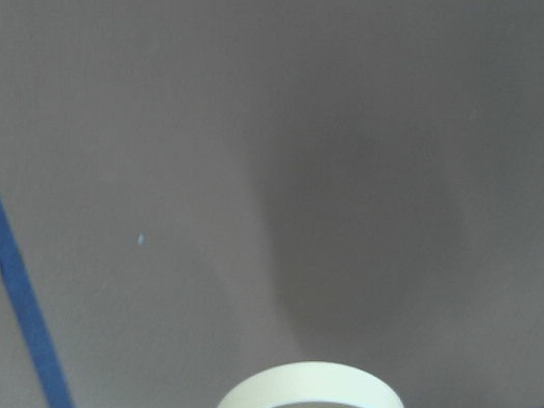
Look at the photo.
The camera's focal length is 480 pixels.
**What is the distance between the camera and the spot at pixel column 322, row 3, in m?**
0.182 m

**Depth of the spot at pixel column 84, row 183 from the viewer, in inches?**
7.3 in

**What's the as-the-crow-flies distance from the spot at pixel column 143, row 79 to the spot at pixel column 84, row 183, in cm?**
4.5 cm

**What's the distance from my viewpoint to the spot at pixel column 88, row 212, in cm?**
18.8 cm

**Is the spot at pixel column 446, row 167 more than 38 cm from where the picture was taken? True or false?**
false

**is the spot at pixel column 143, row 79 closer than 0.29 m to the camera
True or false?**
true

